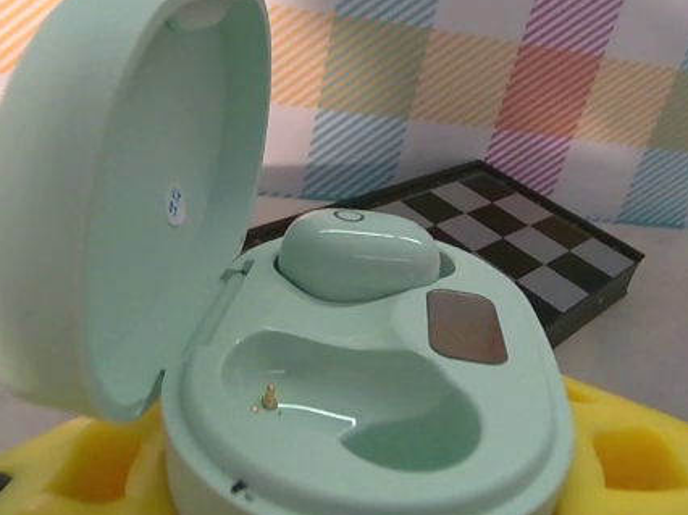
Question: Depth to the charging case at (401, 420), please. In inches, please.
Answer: 2.5 in

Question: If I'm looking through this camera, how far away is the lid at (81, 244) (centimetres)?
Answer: 4.9 cm

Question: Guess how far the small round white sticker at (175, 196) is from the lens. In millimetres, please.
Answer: 82 mm

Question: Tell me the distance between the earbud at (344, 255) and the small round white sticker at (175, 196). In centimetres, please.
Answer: 2.4 cm

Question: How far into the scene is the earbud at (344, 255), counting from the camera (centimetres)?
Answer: 7.7 cm

